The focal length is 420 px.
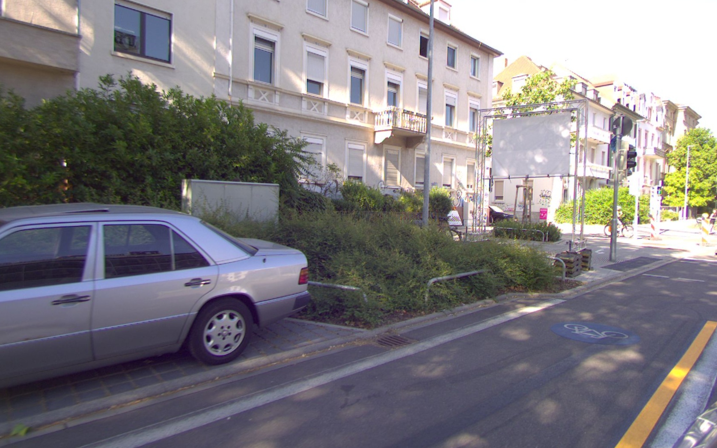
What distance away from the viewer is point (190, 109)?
11.4m

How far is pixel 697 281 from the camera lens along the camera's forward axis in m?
8.65

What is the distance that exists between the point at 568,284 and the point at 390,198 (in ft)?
40.0

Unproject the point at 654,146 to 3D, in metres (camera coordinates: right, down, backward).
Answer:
(37.82, -9.51, -52.83)

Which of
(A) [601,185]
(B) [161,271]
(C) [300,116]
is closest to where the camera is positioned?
(B) [161,271]

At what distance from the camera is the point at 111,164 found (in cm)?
990

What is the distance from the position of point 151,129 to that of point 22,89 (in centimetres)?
458

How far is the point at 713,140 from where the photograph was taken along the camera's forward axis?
5634 cm

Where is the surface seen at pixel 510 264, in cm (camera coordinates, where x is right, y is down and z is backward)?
(297, 75, -828)

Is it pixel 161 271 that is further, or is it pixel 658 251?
pixel 658 251

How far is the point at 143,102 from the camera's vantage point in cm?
1096

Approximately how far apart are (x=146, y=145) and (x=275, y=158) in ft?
11.8

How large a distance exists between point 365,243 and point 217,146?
571cm

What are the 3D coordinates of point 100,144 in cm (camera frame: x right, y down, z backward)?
(-592, -176, -987)

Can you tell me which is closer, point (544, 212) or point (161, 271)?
point (161, 271)

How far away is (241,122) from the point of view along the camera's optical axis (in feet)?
40.0

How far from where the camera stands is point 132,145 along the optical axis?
33.3ft

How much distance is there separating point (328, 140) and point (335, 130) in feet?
2.15

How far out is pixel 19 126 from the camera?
9117mm

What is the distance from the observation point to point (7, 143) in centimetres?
879

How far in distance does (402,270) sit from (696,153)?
68.7 meters

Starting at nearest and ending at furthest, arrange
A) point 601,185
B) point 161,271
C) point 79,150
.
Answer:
1. point 161,271
2. point 79,150
3. point 601,185

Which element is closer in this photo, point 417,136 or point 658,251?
point 658,251
